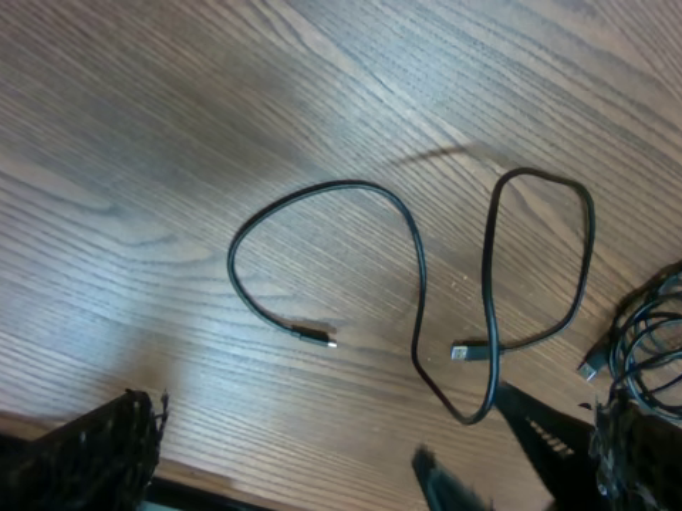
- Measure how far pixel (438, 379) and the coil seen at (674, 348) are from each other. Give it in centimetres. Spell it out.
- twenty-five centimetres
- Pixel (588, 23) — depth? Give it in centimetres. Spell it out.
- thirty centimetres
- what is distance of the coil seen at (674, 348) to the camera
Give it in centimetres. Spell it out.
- forty-three centimetres
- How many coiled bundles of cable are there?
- Just one.
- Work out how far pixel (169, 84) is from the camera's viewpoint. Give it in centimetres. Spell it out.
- twenty-eight centimetres
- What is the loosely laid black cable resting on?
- The black cable is lying on a wooden surface.
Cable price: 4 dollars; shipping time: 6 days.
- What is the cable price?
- 4 dollars.
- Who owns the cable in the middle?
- Can't tell from the photo.
